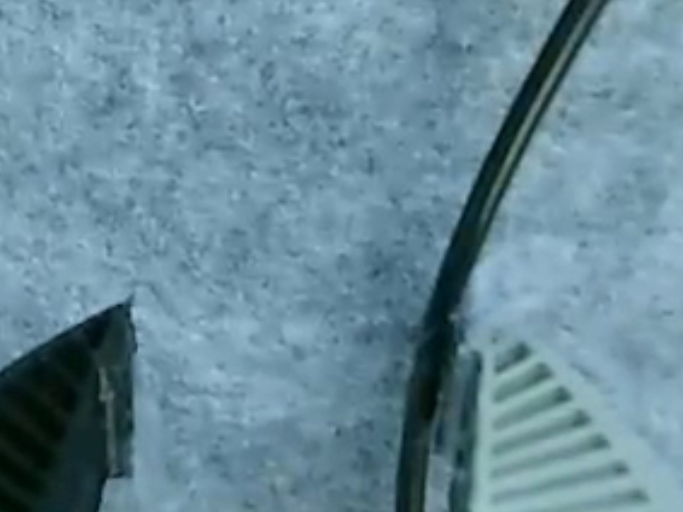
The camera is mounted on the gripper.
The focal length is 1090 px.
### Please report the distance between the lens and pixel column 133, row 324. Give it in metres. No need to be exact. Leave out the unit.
0.13

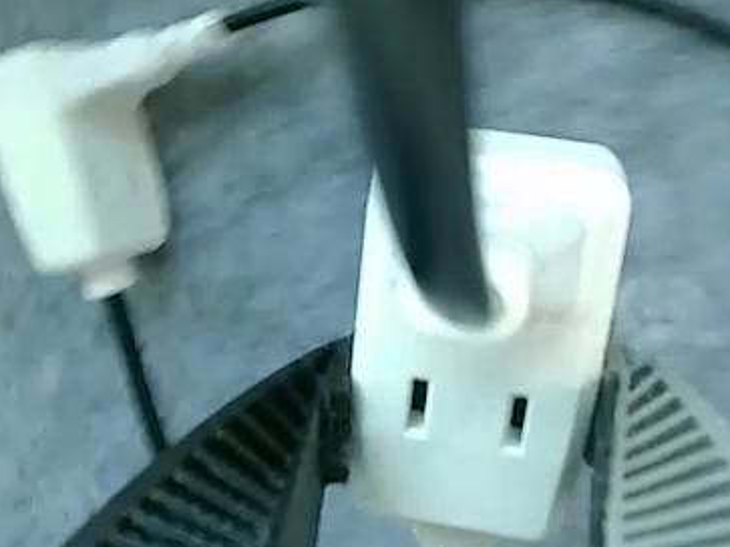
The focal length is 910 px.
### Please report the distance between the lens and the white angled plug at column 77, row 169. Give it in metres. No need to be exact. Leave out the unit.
0.20

